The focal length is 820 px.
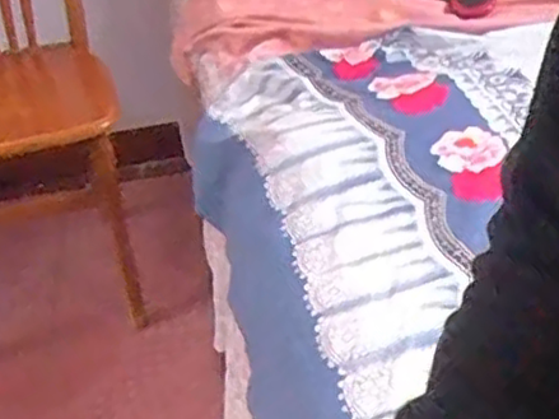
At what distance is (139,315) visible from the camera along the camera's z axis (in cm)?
152.2

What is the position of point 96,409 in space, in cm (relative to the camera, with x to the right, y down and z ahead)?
(-30.1, 32.9, 135.1)

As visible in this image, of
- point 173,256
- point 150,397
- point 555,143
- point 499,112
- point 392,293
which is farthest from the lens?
point 173,256

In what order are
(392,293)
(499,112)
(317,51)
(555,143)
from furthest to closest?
(317,51)
(499,112)
(392,293)
(555,143)

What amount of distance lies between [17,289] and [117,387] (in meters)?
0.304

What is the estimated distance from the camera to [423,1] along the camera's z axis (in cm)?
130.1

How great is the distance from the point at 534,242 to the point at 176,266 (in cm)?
131.1

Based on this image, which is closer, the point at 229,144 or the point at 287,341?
the point at 287,341

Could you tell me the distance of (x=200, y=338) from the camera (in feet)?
4.924

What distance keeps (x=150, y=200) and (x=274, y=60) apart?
26.60 inches

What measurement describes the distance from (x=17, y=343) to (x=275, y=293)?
2.512 feet

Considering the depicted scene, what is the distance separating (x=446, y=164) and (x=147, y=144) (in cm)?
104.7

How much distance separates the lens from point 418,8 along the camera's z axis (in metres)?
1.288

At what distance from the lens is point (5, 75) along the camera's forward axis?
1.436m

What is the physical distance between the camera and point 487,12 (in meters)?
1.351

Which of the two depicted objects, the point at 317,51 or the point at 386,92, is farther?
the point at 317,51

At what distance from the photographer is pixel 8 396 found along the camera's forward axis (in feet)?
4.495

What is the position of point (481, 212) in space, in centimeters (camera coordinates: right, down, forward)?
(21.0, 0.3, 85.6)

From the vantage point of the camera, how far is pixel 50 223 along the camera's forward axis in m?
1.643

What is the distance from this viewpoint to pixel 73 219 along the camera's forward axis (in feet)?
5.426

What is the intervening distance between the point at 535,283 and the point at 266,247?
1.879 feet

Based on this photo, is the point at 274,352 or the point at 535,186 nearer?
the point at 535,186

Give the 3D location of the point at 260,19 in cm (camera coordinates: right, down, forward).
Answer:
(-3.0, -30.2, 132.0)
